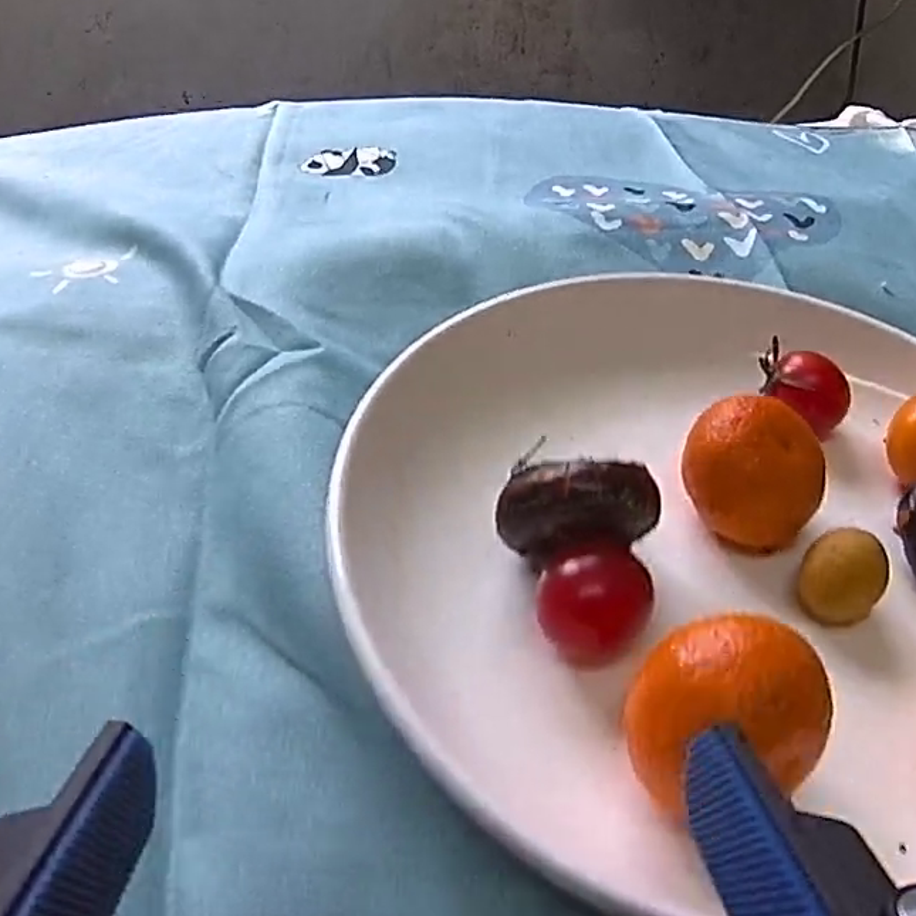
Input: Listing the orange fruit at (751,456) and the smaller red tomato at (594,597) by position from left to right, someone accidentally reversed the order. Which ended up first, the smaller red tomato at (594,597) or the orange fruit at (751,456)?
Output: The orange fruit
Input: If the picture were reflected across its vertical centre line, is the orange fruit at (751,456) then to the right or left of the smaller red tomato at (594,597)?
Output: Left
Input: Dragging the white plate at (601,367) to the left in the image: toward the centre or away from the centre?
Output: Toward the centre
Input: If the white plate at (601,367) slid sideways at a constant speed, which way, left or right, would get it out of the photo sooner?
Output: Right
